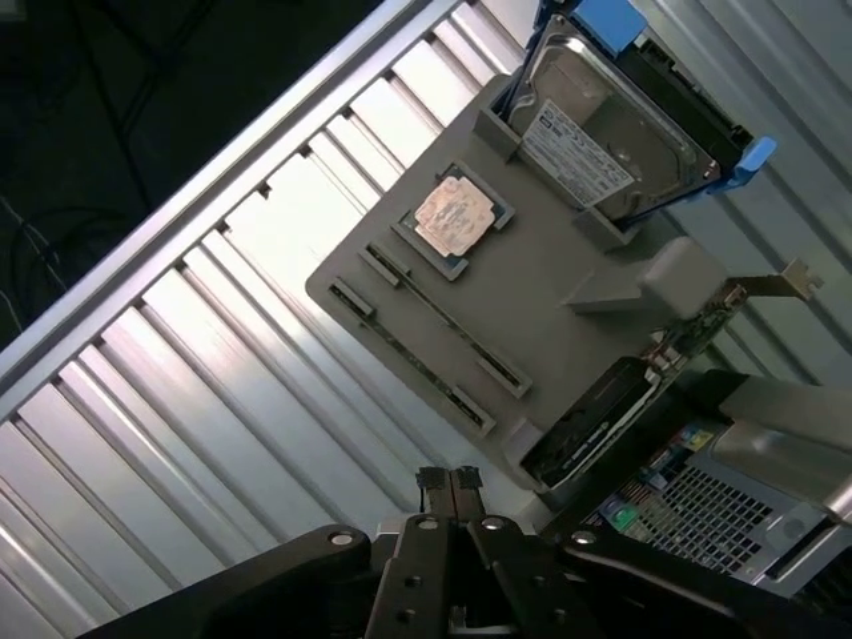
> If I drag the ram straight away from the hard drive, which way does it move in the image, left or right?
Left
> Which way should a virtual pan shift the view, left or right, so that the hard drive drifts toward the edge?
Left
